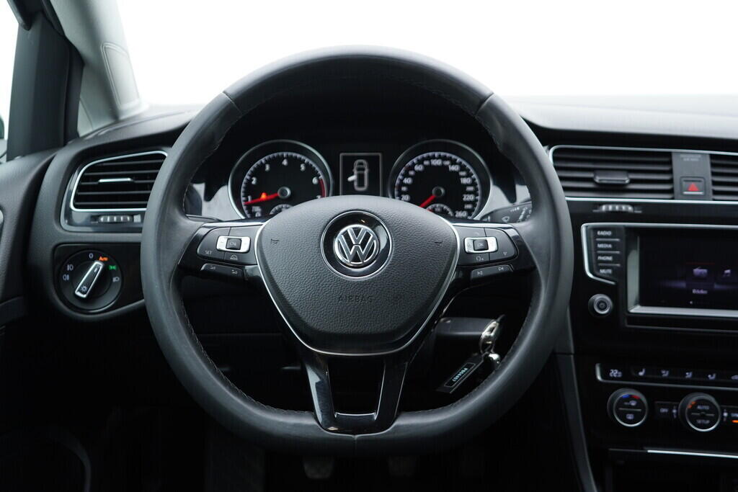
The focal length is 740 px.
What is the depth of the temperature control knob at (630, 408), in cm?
78.5
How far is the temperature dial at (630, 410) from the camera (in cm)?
78.5
